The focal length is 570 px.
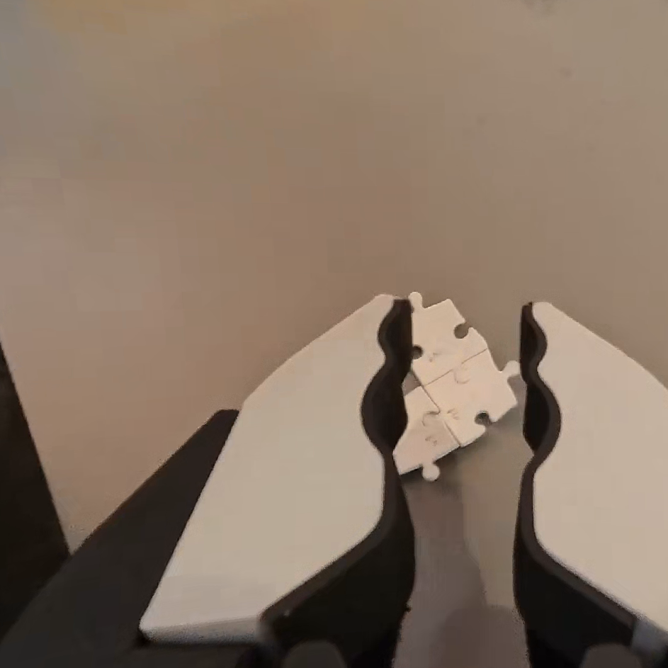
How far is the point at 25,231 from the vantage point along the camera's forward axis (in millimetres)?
287

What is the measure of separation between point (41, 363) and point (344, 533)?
20.7 centimetres

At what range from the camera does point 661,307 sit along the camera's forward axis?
200 millimetres

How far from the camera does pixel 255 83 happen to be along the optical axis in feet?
1.01

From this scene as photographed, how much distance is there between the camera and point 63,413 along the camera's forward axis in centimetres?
23.7

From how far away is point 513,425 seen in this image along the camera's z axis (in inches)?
7.56

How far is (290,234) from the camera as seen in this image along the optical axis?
0.26 m

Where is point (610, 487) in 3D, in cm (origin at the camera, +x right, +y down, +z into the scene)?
(3.9, 2.1, 7.2)

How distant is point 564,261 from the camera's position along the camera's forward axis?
22.0 cm

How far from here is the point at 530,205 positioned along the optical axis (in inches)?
9.33

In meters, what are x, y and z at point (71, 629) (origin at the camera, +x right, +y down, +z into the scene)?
(-0.027, 0.032, 0.069)

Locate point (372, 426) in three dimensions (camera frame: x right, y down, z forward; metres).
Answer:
(0.007, 0.015, 0.092)

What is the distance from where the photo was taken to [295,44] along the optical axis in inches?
12.51
